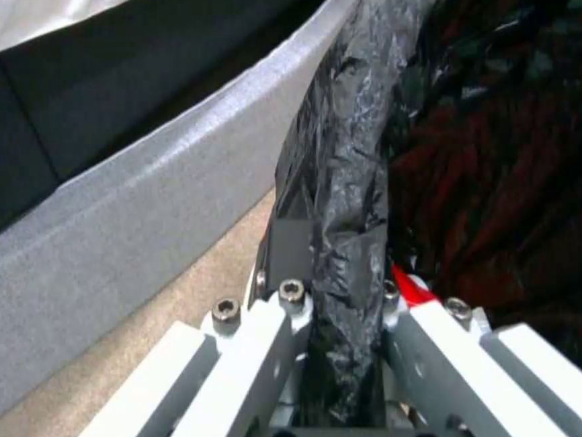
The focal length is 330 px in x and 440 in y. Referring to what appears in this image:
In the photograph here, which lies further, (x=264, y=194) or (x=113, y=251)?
(x=264, y=194)

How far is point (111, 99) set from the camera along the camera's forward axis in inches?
14.36

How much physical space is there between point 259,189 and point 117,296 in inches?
10.40

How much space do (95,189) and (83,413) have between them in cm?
22.4

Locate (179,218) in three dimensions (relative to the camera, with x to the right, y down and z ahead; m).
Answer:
(-0.162, -0.001, 0.474)

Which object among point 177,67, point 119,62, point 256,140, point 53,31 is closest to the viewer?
point 53,31

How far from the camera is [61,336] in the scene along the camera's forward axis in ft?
1.363

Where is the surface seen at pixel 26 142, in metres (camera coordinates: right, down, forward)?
(-0.262, -0.057, 0.317)

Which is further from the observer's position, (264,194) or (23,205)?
(264,194)

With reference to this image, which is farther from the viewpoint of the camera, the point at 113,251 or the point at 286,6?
the point at 286,6

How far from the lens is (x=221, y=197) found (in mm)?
524

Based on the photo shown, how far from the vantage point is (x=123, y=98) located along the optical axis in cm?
37.5

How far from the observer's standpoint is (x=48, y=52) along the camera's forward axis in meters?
0.299

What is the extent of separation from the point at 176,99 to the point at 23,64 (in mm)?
165

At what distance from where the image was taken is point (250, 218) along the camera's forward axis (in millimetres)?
601

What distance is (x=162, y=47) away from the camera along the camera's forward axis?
38.4 cm

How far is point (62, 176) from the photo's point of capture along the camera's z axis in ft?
1.187

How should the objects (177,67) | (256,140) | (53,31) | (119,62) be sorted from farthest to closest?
(256,140) → (177,67) → (119,62) → (53,31)

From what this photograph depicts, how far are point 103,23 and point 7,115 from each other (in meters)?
0.109

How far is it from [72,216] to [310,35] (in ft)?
1.454

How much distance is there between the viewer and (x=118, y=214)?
1.306 feet

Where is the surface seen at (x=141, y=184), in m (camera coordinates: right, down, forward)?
(-0.186, -0.032, 0.403)

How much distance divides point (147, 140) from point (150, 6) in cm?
12.0
